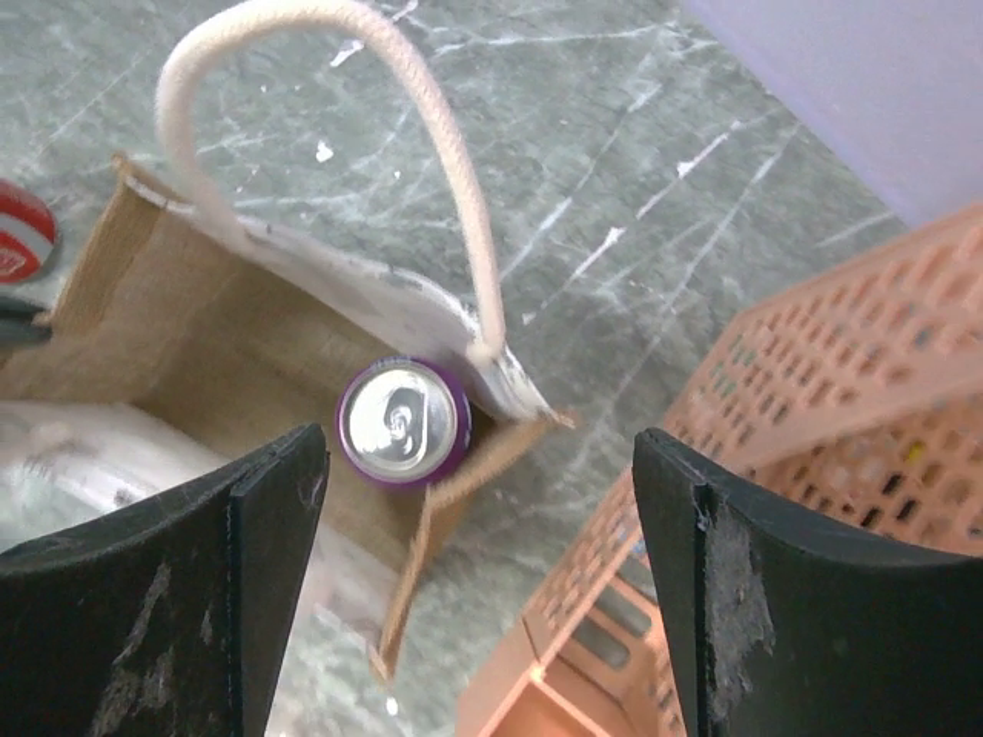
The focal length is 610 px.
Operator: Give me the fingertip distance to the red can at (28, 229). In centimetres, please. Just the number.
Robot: 37.1
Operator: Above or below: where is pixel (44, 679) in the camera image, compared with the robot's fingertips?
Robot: below
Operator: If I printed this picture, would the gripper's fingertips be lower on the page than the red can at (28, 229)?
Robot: yes
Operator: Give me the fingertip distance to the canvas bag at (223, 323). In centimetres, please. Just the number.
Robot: 30.1
